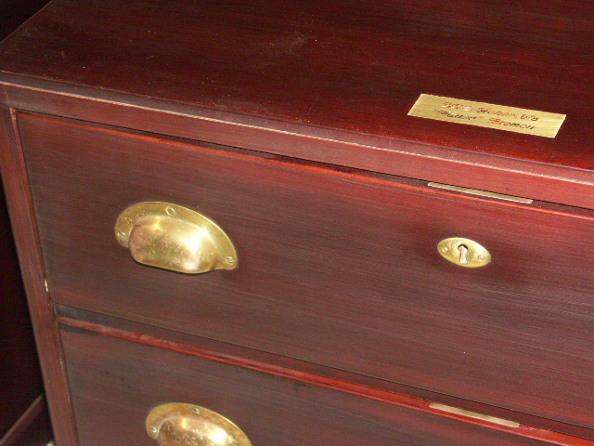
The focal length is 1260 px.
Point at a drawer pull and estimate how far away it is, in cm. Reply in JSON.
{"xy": [174, 239], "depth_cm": 96.9}
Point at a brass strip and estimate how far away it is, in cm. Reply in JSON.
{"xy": [481, 192], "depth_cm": 87.5}
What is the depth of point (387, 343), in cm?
97.7
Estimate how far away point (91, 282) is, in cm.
104.8
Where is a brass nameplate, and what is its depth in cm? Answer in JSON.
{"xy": [488, 114], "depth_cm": 90.7}
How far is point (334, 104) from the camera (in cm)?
92.2
